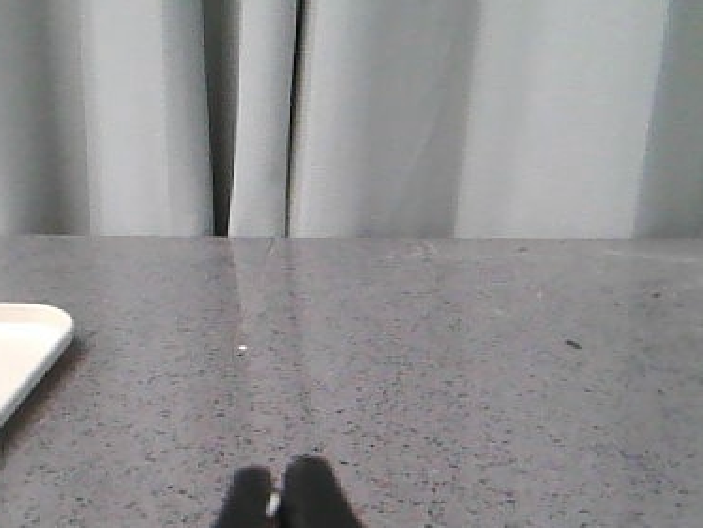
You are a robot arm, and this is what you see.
[request] Distance from camera: which is greater, point (688,249) or point (277,508)?
A. point (277,508)
B. point (688,249)
[reply] B
[request] Which of these two is further from the camera: point (34,515), point (430,27)?
A. point (430,27)
B. point (34,515)
[reply] A
[request] What distance separates point (498,376) from the camera?
A. 0.43 metres
B. 4.36 metres
C. 0.93 metres
D. 2.02 metres
[reply] A
[request] Is the camera more than 0.3 metres away from point (639,82)?
A. Yes
B. No
[reply] A
[request] Estimate, in the real 3D scene, the distance from point (34,515) to point (498,376).
A. 0.22 metres
B. 0.43 metres
[reply] A
[request] Find the depth of point (690,131).
A. 0.20 metres
B. 1.16 metres
C. 0.37 metres
D. 0.65 metres
[reply] D
